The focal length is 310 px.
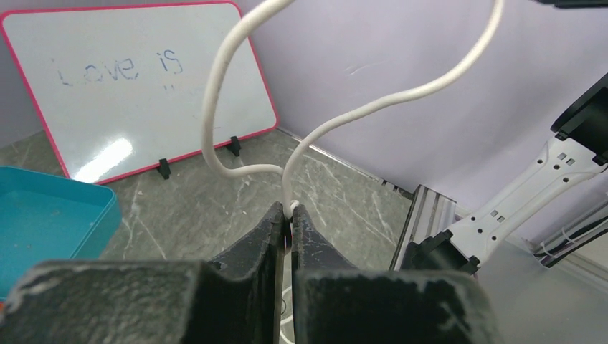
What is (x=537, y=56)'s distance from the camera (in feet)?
1.673

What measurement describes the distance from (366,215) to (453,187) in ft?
0.770

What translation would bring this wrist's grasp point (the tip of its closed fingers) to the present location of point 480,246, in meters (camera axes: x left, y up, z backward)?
(-0.244, -0.080, -0.262)

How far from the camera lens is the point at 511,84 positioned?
0.549 meters

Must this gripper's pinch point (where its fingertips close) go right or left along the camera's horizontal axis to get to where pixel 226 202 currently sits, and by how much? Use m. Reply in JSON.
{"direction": "left", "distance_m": 0.137}

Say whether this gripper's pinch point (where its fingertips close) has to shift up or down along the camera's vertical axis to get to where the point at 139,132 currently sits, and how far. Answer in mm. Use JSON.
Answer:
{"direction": "up", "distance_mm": 93}

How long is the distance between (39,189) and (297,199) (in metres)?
0.435

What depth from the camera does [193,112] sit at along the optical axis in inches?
24.30

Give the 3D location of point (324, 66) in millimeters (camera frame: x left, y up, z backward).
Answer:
(-47, 240, -689)

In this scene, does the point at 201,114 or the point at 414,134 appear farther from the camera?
the point at 414,134

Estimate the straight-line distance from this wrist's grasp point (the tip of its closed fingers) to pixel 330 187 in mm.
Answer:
530

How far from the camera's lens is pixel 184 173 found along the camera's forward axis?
1.990ft

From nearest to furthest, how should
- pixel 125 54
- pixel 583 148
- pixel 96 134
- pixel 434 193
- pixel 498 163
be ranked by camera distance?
pixel 583 148
pixel 96 134
pixel 125 54
pixel 498 163
pixel 434 193

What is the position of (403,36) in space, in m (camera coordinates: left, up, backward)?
(-0.190, 0.261, -0.585)

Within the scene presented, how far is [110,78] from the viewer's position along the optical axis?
545mm

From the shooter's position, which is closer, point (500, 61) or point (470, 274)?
point (470, 274)

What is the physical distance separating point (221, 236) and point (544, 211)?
0.666 m

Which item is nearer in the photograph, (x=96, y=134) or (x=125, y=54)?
(x=96, y=134)

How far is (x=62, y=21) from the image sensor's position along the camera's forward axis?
513mm

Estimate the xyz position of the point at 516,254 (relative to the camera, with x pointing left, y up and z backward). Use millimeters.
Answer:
(-465, -174, -667)

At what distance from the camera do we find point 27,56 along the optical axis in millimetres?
486

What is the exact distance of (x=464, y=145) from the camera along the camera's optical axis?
64.8cm

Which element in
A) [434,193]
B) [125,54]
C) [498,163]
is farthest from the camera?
[434,193]

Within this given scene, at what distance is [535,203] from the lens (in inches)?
15.34

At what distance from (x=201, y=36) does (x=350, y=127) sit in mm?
384

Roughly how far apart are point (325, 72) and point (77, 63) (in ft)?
1.547

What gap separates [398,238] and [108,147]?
1.846ft
